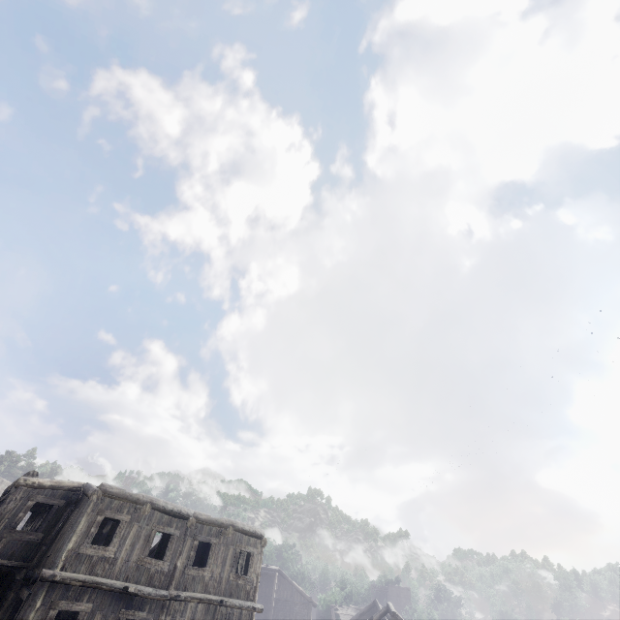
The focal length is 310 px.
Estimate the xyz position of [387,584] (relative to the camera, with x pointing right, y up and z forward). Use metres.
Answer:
(16.13, -57.53, 64.94)

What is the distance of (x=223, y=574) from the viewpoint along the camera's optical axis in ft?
48.0

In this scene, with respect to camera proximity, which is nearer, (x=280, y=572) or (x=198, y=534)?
(x=198, y=534)

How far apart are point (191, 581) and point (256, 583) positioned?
11.6 ft

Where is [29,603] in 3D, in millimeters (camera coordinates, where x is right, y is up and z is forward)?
(-9315, -9734, 10297)

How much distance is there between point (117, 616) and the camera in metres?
11.6

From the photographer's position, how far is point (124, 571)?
12281 millimetres

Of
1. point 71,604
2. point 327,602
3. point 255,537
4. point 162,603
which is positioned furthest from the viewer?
point 327,602

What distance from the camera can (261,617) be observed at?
39.9 meters

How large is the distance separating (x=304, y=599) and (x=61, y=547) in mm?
43402

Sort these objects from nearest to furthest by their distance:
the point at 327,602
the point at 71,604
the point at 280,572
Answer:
the point at 71,604 → the point at 280,572 → the point at 327,602

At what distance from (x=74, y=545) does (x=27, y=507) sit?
3077mm

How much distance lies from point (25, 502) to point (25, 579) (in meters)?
2.71

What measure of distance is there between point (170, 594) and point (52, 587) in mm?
4360

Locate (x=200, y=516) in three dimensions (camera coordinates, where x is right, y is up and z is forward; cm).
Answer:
(-534, -1004, 1505)

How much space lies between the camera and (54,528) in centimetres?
1292

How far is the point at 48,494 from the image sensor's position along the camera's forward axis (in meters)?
13.4

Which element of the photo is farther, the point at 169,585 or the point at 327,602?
the point at 327,602

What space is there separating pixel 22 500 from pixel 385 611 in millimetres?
25314

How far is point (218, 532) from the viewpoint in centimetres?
1534

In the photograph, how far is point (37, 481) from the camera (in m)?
13.3

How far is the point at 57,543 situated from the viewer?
1174 centimetres

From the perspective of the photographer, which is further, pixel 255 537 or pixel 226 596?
pixel 255 537
